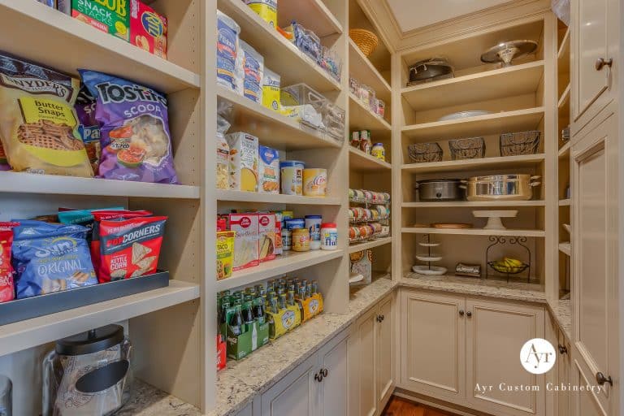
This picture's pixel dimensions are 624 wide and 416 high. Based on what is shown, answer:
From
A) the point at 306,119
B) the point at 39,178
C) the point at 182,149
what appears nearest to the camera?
the point at 39,178

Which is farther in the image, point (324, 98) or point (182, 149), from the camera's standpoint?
point (324, 98)

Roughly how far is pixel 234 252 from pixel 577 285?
1.28 meters

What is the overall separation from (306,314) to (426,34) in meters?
2.12

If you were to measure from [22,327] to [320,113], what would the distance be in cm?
130

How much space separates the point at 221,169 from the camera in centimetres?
102

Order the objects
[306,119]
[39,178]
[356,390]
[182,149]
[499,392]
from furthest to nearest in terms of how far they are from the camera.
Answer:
[499,392] → [356,390] → [306,119] → [182,149] → [39,178]

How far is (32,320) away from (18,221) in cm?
22

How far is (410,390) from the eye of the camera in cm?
237

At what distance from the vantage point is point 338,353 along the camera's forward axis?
60.1 inches

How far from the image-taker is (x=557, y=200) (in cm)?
196

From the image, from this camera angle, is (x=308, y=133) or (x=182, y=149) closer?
(x=182, y=149)

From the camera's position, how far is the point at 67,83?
0.78 metres

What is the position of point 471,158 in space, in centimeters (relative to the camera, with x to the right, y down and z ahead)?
(117, -37, 231)

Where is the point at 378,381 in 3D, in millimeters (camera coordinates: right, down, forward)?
(435, 1141, 2070)

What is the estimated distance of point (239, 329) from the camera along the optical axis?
1.13 meters

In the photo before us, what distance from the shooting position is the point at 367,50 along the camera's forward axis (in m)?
2.09

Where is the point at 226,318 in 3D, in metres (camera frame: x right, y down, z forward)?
(-0.31, 0.40, 1.14)

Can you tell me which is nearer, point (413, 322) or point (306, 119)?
point (306, 119)

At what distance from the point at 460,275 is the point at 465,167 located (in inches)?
33.2

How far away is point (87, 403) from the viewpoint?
0.76 meters

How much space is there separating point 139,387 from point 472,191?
2180 millimetres

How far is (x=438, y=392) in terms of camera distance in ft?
7.45
